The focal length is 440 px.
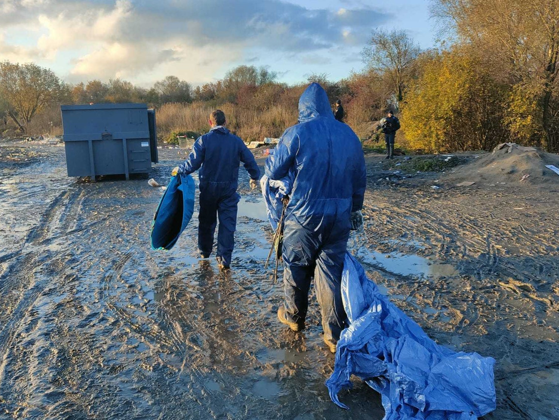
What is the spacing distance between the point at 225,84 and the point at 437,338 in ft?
132

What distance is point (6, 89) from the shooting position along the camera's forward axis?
42.4 meters

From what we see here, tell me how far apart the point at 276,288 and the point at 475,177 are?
8.58 meters

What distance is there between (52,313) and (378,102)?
1088 inches

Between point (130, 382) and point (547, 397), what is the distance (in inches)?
114

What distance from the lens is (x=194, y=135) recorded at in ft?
95.3

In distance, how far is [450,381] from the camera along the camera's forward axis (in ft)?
8.99

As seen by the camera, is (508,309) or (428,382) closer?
(428,382)

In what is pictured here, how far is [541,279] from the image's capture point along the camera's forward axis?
501cm

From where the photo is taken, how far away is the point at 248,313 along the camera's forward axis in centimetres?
439

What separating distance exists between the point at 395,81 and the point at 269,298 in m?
27.1

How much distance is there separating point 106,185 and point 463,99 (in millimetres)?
12514

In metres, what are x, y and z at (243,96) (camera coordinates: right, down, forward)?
(-2.76, -8.72, 34.00)

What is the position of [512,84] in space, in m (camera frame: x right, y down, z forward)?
(8.36, -4.51, 15.89)

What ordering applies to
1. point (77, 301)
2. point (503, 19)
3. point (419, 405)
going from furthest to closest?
1. point (503, 19)
2. point (77, 301)
3. point (419, 405)

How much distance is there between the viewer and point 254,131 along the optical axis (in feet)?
86.0

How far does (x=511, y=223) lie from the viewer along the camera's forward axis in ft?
24.2

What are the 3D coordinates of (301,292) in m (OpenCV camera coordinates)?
(0.19, 0.71, 3.81)

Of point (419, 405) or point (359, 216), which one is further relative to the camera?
point (359, 216)

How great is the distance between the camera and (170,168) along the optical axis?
1588cm

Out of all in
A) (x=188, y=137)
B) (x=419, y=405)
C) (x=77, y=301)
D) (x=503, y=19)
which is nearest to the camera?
(x=419, y=405)

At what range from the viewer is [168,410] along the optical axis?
2.93 m

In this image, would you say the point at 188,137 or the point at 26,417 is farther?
the point at 188,137
